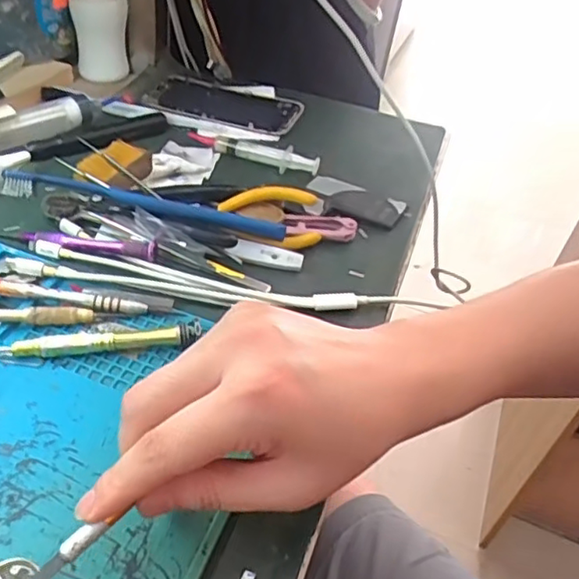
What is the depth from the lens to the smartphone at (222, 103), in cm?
59.3
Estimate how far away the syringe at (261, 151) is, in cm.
51.9
